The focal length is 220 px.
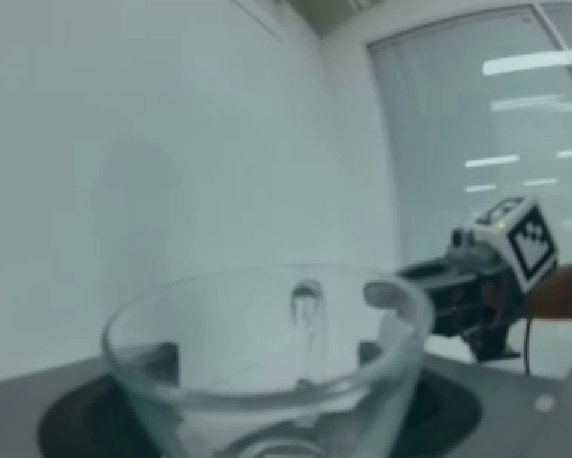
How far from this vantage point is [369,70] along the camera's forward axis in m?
1.102

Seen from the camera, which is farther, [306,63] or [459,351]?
[306,63]

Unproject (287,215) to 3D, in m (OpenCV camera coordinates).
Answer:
(0.006, -0.048, 0.789)

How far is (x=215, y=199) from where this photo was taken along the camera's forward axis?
21.99 inches

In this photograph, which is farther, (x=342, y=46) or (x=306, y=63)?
(x=342, y=46)

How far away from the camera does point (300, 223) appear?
84.9cm

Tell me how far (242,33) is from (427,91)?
35.92 inches

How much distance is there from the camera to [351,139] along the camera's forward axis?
115.1 cm

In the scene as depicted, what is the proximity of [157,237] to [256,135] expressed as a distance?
45.7cm

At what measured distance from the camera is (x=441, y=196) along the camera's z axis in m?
0.915

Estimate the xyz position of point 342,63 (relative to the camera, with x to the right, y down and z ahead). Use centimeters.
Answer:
(36.3, -102.1, 120.3)

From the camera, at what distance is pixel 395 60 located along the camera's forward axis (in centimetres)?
104.1

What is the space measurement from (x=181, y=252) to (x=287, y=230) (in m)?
0.395

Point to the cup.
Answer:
(266,363)

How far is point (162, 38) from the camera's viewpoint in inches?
17.30

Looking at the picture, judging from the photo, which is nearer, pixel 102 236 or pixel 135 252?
pixel 102 236

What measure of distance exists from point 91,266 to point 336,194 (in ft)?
3.380

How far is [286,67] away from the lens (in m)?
0.888
